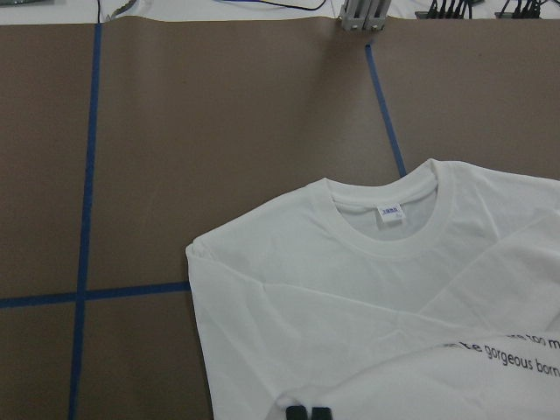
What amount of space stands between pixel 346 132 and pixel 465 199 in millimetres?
180

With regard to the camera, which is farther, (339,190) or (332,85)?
(332,85)

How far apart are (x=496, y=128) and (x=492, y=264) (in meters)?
0.216

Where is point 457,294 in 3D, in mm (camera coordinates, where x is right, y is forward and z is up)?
(205, 471, -95)

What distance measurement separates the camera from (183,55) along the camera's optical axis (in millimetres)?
589

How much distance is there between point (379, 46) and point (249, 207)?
0.341m

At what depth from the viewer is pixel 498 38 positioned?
0.664m

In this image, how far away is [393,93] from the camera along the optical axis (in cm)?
59.6

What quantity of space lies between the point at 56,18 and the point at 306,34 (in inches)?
18.32

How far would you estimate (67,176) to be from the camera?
0.495m

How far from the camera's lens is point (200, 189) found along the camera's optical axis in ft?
1.656

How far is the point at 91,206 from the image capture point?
0.482 m

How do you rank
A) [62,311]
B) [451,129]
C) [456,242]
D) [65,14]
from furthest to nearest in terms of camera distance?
[65,14] > [451,129] > [456,242] > [62,311]

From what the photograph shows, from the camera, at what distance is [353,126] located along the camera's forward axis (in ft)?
1.854

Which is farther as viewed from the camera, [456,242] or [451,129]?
[451,129]

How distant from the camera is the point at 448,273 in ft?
1.580

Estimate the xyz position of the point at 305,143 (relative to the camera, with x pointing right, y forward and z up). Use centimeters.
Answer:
(3.4, 54.6, 9.2)

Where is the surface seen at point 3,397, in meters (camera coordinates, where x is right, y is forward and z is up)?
(-0.270, 0.395, -0.181)

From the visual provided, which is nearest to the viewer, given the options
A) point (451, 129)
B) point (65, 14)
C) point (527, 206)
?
point (527, 206)

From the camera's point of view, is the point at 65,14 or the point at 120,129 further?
the point at 65,14

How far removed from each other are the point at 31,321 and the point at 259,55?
1.482 ft

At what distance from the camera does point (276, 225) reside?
19.37 inches

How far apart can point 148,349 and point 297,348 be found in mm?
157
